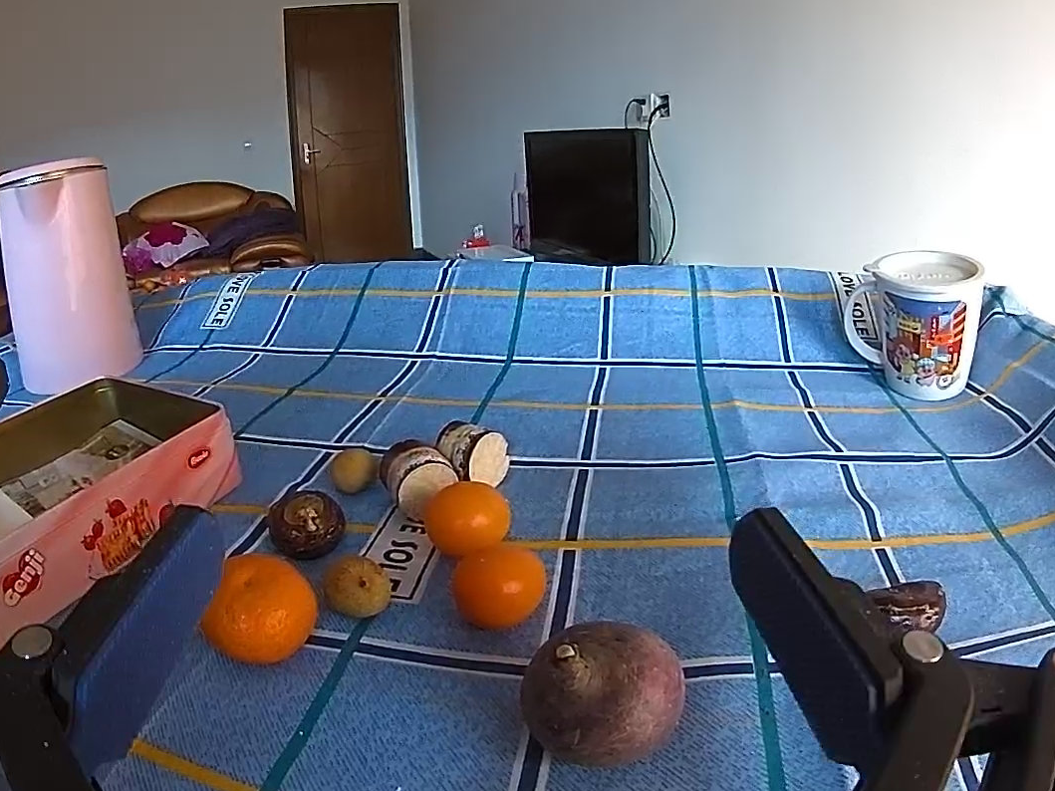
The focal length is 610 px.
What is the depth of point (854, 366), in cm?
43.9
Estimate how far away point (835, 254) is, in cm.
122.0
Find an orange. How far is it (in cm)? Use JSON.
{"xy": [260, 617], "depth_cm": 19.5}
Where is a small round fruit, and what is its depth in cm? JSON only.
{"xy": [465, 518], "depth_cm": 26.2}
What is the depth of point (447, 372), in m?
0.49
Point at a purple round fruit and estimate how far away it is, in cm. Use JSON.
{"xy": [604, 688], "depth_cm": 14.7}
